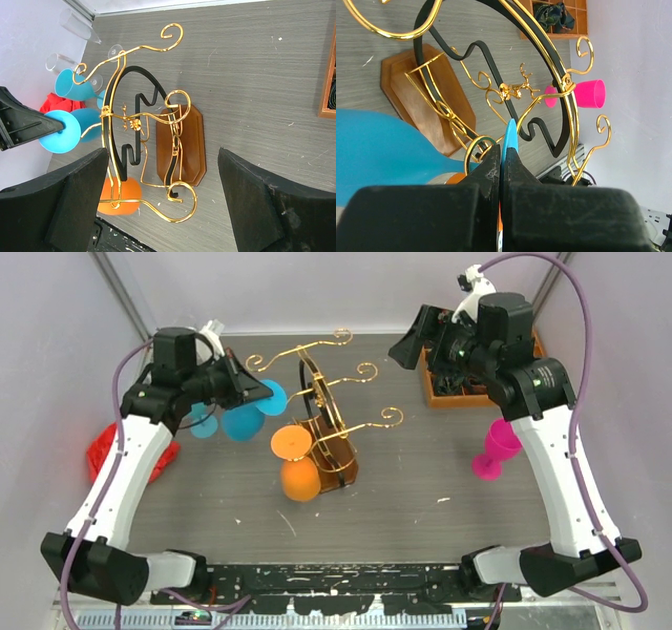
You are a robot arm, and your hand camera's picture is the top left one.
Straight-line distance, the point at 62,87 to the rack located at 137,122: 14.3 in.
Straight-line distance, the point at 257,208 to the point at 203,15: 25.1 in.
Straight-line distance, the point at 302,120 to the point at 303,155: 3.0 in.
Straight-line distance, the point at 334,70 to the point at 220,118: 9.6 in.
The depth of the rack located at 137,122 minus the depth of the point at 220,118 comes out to -5.7 in.
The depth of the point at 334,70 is 15.3 in.
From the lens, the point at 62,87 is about 24.1 in away.
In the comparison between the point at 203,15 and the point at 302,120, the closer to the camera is the point at 302,120.
